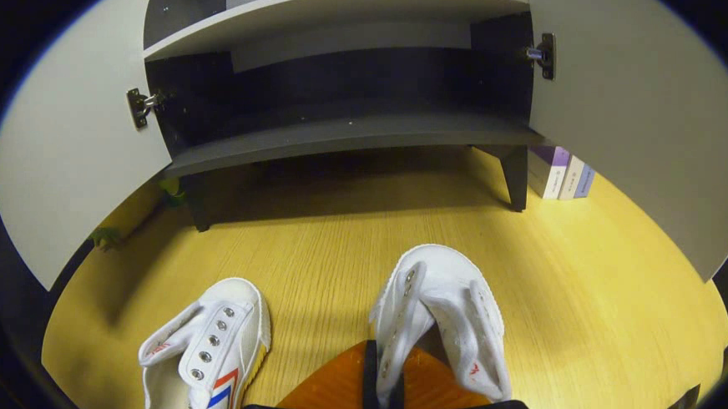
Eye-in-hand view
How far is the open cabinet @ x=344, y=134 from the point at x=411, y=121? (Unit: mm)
81 mm
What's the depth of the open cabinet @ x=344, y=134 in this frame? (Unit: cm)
26.1 cm
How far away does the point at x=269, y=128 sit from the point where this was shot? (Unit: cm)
33.4 cm
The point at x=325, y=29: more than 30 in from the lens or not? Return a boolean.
False
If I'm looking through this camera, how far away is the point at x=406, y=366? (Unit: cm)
10.1 cm
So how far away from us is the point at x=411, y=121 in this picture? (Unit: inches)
11.2 in
